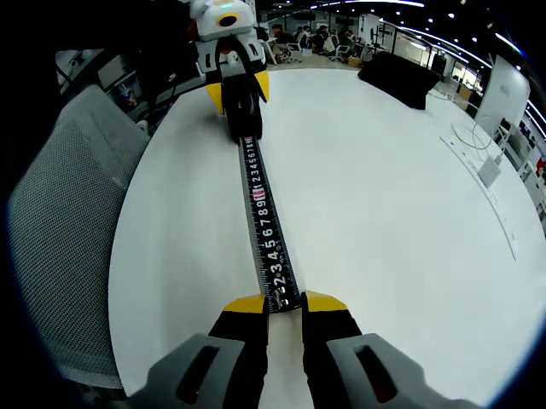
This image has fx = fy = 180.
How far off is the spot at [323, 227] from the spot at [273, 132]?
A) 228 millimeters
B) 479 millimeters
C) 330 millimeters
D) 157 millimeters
D
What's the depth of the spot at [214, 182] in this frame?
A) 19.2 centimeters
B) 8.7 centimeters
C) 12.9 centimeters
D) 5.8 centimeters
A
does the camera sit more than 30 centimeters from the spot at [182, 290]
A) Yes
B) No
B
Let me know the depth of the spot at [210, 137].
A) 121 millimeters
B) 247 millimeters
B
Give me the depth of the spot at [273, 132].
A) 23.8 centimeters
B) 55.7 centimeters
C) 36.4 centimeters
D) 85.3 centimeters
A
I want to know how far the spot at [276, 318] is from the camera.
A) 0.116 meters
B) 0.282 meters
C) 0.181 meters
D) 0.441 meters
A
